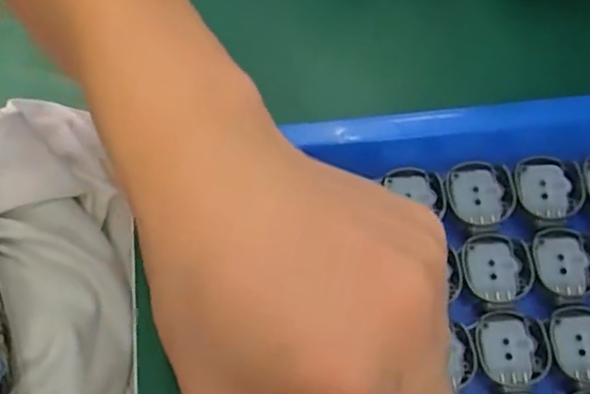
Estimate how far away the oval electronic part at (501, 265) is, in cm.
22.6
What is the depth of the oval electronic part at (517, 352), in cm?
21.8
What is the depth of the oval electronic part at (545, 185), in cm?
23.4
